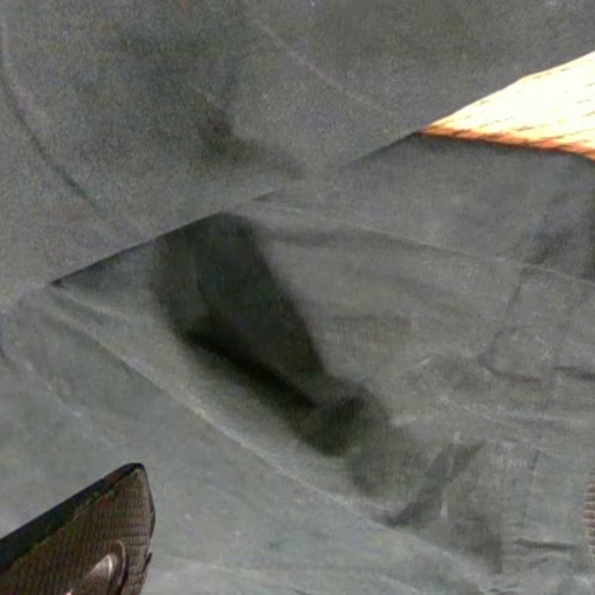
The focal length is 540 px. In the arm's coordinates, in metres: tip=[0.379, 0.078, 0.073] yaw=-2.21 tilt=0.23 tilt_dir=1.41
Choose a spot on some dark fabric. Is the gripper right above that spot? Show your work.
Dark fabric: pixel (372, 356)
Where the gripper would land: (434, 280)
Error right in the image ≈ -0.020 m
Error up in the image ≈ -0.034 m
Image right, in the arm's axes = (cos(yaw), sin(yaw)) = (cos(-2.21), sin(-2.21)) = (-0.597, -0.803)
Image up, in the arm's axes = (-sin(yaw), cos(yaw)) = (0.803, -0.597)
Move = error right * image right + error up * image up = -0.020 * (-0.597, -0.803) + (-0.034) * (0.803, -0.597) = (-0.015, 0.036) m
New position = tip + move = (0.379, 0.078) + (-0.015, 0.036) = (0.364, 0.114) m
Distance to move = sqrt((-0.015)^2 + 0.036^2) = 0.039 m
Lined up (within 0.02 m)? 0.039 >= 0.02, so no
